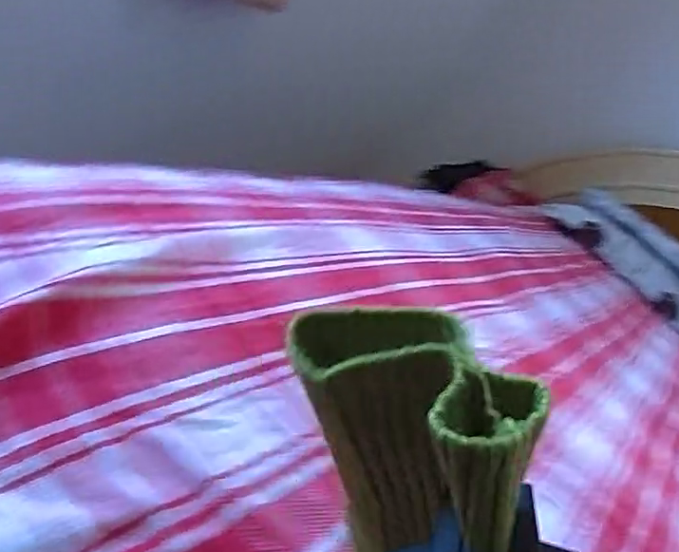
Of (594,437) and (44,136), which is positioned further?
(44,136)

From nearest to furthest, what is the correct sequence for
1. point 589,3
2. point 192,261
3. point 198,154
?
point 192,261 → point 198,154 → point 589,3

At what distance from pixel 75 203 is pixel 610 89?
5.698 ft

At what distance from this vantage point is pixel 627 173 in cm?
159.5

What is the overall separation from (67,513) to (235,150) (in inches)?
54.21

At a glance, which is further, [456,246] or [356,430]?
[456,246]

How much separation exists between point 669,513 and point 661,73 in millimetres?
1603

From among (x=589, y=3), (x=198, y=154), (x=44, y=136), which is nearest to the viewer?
(x=44, y=136)

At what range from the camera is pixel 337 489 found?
311 mm

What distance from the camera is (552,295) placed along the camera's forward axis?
0.862m

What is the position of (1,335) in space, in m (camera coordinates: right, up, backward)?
(-0.177, -0.023, -0.262)

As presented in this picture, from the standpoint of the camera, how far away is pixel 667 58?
1568 mm

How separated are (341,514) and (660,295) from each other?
1242 millimetres

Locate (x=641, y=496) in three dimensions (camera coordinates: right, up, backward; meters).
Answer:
(0.273, -0.202, -0.454)

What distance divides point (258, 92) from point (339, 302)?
109.9 centimetres

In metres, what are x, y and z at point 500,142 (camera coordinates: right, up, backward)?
(0.530, 0.465, -1.894)

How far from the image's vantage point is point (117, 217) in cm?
42.7

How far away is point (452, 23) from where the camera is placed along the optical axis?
1.797 metres

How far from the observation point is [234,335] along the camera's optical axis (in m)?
0.382

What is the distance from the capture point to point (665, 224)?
1528 mm

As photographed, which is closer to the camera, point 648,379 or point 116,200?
point 116,200

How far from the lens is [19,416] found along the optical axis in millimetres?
241

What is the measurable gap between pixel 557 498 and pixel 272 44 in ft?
4.197
